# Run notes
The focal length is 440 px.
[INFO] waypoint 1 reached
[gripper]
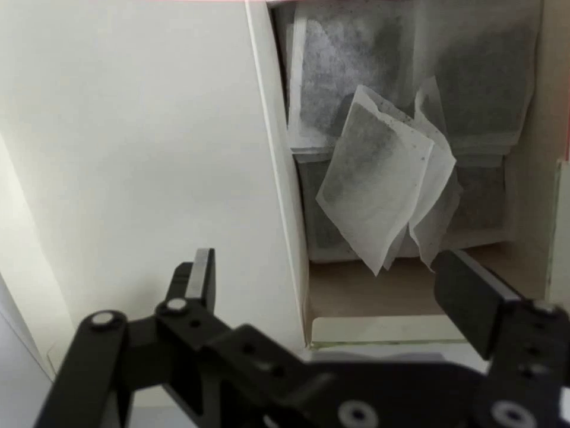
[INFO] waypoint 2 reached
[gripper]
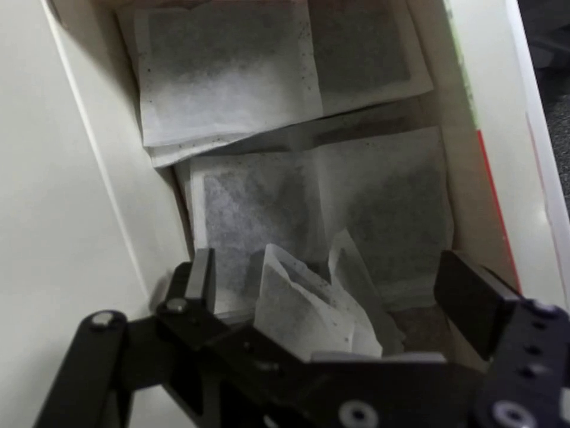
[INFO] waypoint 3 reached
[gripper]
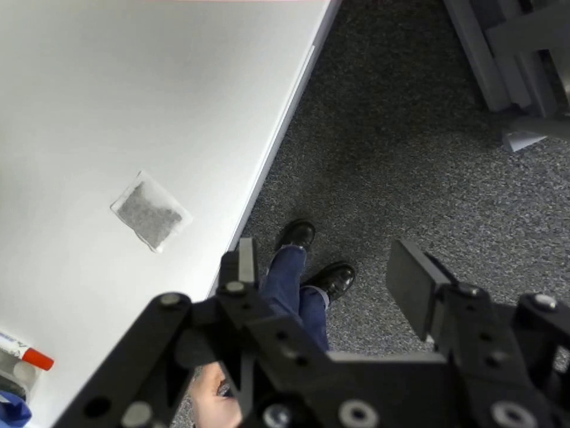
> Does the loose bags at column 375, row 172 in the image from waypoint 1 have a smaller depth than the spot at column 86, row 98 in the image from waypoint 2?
no
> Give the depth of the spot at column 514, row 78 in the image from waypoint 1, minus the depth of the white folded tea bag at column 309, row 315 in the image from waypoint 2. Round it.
4 centimetres
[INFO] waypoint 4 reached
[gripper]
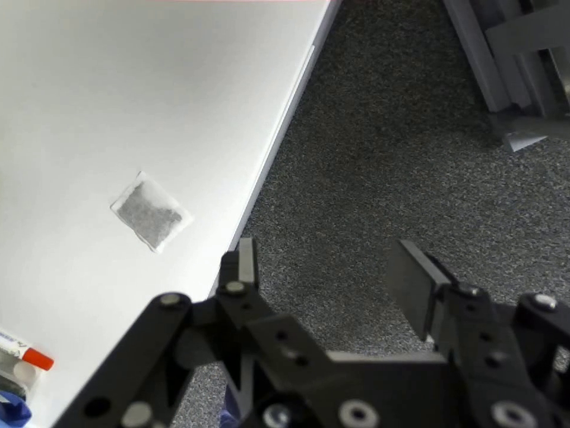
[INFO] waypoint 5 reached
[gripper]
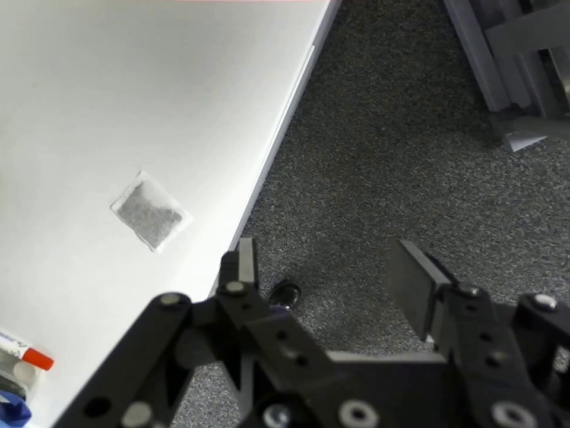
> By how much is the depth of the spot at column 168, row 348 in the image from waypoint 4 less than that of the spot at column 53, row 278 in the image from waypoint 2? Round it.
5 centimetres
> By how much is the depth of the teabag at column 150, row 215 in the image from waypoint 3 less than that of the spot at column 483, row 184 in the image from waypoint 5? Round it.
94 centimetres
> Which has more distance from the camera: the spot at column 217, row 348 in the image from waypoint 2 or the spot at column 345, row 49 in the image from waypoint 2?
the spot at column 345, row 49 in the image from waypoint 2
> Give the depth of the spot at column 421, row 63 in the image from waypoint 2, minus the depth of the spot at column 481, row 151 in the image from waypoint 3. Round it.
-121 centimetres
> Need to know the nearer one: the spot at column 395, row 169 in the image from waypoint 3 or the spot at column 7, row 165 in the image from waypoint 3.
the spot at column 7, row 165 in the image from waypoint 3
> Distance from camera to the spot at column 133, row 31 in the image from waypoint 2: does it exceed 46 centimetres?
no
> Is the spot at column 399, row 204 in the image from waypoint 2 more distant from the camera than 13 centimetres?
yes
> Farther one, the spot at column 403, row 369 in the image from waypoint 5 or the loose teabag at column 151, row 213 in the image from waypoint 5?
the loose teabag at column 151, row 213 in the image from waypoint 5
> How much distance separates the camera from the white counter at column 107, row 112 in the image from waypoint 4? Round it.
45 centimetres
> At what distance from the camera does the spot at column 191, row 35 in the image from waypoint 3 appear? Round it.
42 centimetres
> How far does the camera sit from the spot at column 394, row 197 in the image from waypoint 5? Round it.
145 centimetres
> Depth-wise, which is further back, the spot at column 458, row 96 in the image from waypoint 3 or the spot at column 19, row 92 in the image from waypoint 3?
the spot at column 458, row 96 in the image from waypoint 3
